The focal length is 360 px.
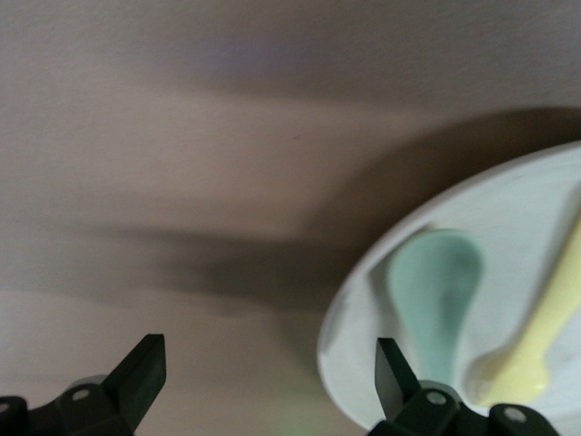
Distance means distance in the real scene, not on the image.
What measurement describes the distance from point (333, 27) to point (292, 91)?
2.3 centimetres

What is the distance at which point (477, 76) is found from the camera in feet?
0.37

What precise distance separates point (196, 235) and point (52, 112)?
68 mm

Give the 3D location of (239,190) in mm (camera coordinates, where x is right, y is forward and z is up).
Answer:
(-20, 140, 11)

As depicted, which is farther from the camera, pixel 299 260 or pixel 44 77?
pixel 299 260

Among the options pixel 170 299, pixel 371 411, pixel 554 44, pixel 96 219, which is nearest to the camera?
pixel 554 44

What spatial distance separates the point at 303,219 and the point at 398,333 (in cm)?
8.4

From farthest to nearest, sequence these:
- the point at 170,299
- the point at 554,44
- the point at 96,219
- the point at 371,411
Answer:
the point at 371,411 > the point at 170,299 > the point at 96,219 > the point at 554,44

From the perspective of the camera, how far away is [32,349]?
0.20 meters

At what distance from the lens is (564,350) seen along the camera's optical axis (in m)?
0.18

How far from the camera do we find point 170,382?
214 millimetres

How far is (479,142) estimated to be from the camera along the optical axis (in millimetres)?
126

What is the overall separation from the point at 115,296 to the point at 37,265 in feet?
0.12

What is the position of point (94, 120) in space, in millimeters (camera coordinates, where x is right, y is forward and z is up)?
(-69, 126, 34)

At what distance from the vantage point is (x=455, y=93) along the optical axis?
0.12 meters

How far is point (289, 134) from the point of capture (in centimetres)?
12.6

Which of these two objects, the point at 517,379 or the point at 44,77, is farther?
the point at 517,379

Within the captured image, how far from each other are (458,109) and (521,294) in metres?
0.10

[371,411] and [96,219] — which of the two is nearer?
[96,219]

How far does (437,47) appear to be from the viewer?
109mm

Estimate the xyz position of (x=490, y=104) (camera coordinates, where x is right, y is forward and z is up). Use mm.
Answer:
(67, 118, 38)

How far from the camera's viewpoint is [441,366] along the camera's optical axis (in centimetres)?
18.5
